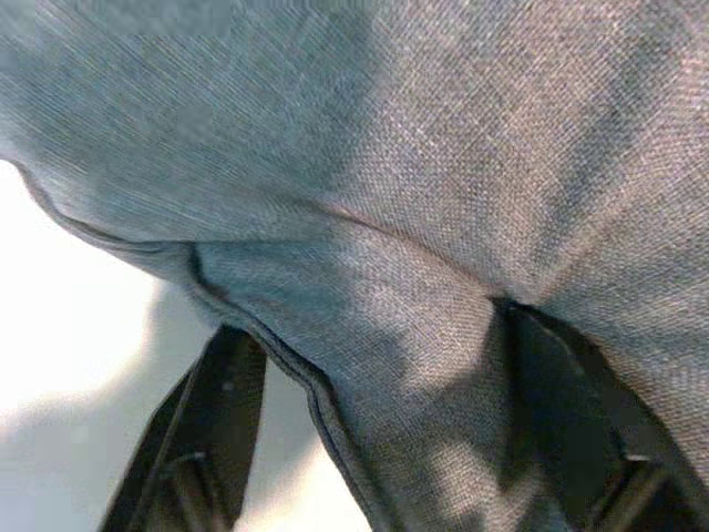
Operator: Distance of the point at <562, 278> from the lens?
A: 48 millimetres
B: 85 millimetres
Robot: B: 85 millimetres
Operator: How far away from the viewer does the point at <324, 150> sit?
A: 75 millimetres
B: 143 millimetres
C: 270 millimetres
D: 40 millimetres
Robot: A: 75 millimetres
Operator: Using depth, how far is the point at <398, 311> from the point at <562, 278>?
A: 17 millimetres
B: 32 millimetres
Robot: B: 32 millimetres
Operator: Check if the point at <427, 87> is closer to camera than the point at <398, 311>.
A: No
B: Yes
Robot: B: Yes
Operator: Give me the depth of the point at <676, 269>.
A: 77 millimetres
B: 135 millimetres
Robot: A: 77 millimetres
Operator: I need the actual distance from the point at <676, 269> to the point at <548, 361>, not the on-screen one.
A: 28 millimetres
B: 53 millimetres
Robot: A: 28 millimetres
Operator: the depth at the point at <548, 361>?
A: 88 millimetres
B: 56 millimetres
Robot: A: 88 millimetres
